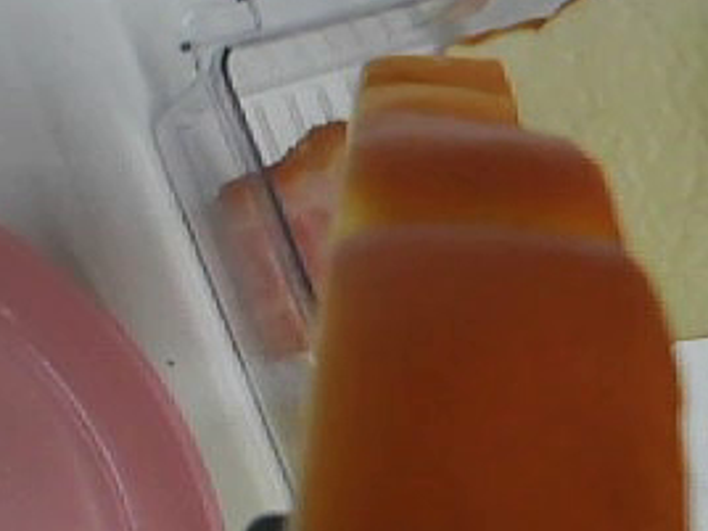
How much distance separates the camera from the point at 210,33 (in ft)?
0.99

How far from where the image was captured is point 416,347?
2.57 inches

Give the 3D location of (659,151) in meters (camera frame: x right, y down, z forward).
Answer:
(0.081, -0.030, 0.345)

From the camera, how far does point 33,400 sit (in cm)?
29.5

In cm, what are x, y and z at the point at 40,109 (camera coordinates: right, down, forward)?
(-7.7, -3.8, 32.4)

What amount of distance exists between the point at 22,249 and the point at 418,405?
22.9 centimetres

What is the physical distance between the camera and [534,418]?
6.4cm

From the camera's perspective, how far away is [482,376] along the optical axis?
6.4 centimetres

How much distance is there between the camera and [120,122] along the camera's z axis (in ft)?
1.10

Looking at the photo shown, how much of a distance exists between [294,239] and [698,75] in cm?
11.5

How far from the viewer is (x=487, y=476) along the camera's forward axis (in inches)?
2.46

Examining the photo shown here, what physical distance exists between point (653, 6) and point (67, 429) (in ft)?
0.59

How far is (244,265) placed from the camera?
321mm

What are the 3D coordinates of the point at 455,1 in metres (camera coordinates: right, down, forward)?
(0.029, -0.074, 0.364)

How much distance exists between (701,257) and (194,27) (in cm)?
14.6

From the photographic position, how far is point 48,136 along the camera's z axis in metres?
0.32
